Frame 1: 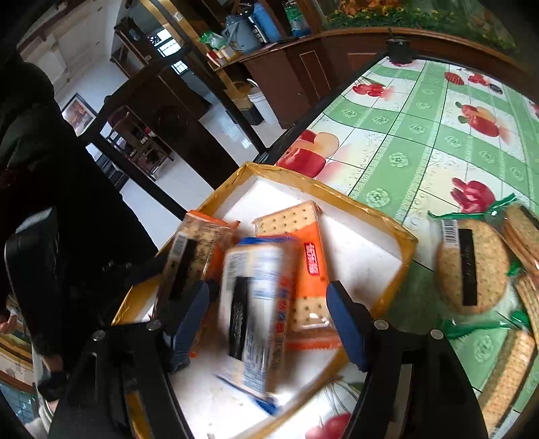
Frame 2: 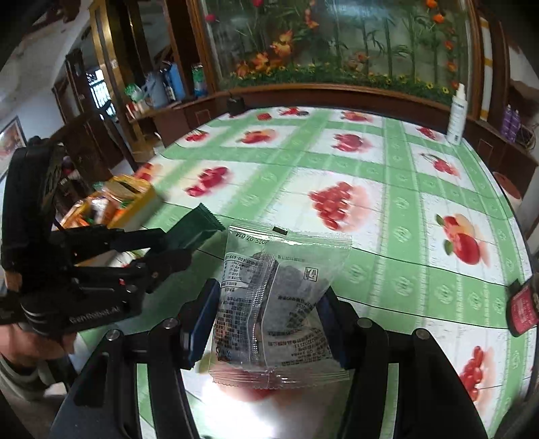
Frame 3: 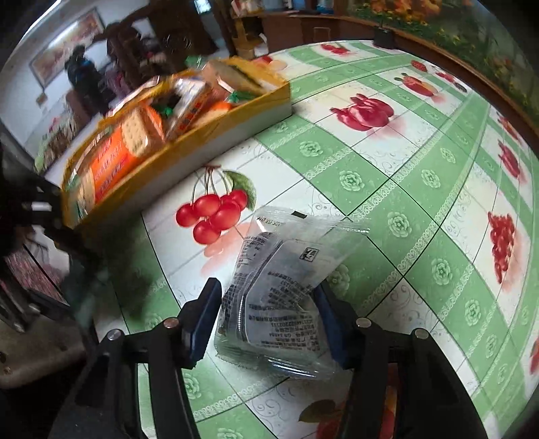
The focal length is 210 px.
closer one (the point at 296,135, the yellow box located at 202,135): The yellow box located at 202,135.
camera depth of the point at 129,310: 13.5 centimeters.
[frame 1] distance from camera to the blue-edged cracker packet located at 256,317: 12.2 centimeters.
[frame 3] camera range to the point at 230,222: 15.5 centimeters.
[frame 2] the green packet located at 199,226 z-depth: 17.6 centimeters.
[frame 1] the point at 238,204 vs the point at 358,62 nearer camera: The point at 238,204.
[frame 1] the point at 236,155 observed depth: 179.7 centimeters.
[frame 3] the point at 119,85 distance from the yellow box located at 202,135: 321.3 centimeters.
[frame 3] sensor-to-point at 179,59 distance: 45.6 centimeters.
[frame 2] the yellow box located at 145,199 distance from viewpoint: 28.0 centimeters.
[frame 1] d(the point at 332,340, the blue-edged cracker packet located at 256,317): 5.4 centimeters.
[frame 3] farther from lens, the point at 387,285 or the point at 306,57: The point at 306,57.
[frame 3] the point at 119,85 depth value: 180.2 centimeters.
